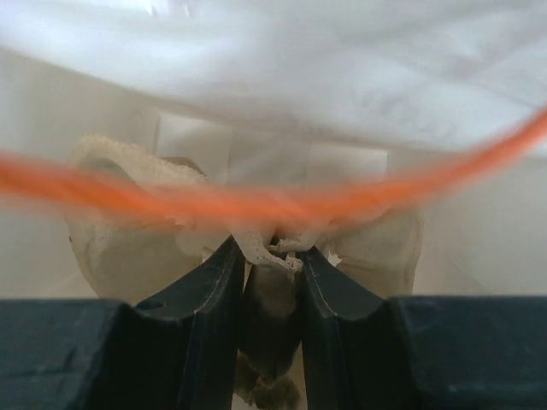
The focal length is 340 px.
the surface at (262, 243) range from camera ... 11.9 centimetres.
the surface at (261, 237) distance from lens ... 12.1 centimetres.
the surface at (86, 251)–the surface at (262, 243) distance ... 8.5 centimetres.
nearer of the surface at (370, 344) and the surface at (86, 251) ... The surface at (370, 344).
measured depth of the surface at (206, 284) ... 8.9 centimetres.
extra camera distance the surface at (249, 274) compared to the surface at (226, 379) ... 2.5 centimetres.
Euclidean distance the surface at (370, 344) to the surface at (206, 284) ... 5.4 centimetres.
